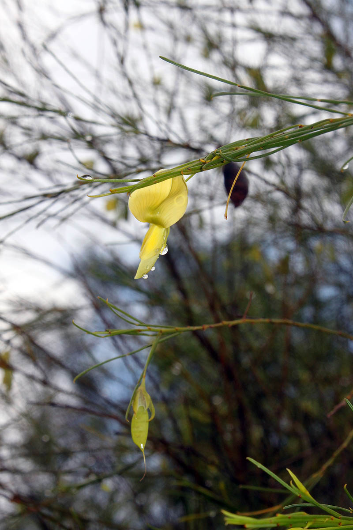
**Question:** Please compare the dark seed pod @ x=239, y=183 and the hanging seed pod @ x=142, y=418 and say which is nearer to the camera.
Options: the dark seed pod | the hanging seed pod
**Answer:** the hanging seed pod

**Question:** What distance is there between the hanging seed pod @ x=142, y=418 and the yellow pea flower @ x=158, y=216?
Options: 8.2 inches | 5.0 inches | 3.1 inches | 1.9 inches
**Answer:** 1.9 inches

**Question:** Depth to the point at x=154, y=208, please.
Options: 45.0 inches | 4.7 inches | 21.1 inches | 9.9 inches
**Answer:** 4.7 inches

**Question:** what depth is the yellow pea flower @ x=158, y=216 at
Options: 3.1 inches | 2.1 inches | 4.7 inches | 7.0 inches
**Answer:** 4.7 inches

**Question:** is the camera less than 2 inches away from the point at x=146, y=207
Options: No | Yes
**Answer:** No

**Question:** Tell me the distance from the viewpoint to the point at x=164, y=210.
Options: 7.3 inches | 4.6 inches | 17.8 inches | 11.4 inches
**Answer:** 4.6 inches

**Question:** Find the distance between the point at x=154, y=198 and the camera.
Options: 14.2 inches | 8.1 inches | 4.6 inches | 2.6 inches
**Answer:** 4.6 inches

